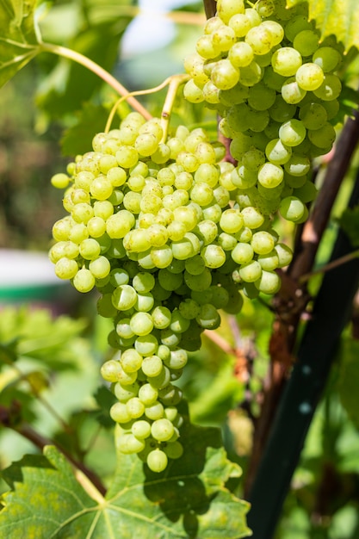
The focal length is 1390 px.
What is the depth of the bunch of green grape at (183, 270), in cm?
81.8
